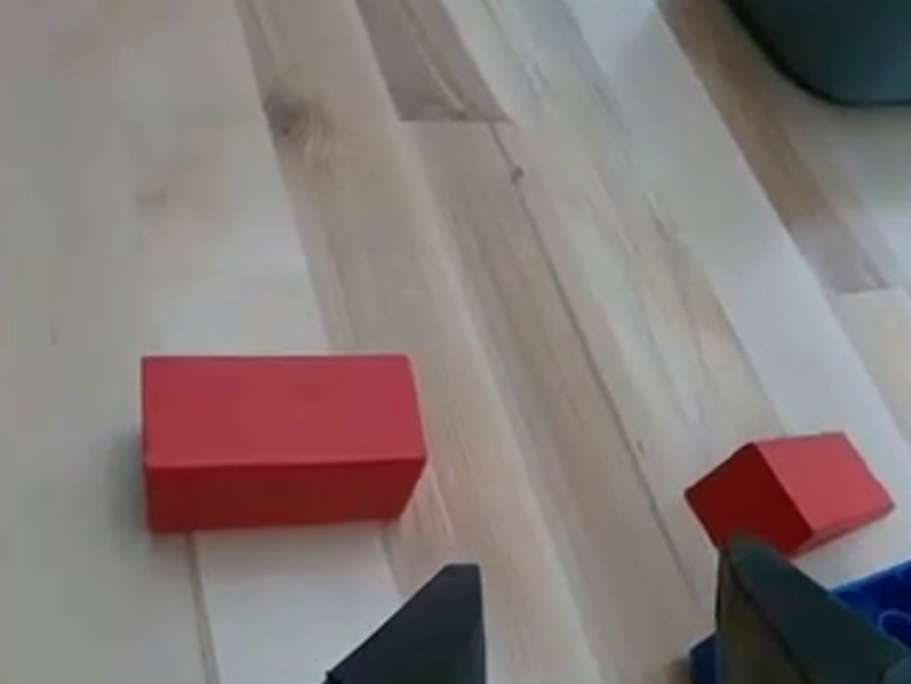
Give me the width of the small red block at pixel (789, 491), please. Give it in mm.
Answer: 29 mm.
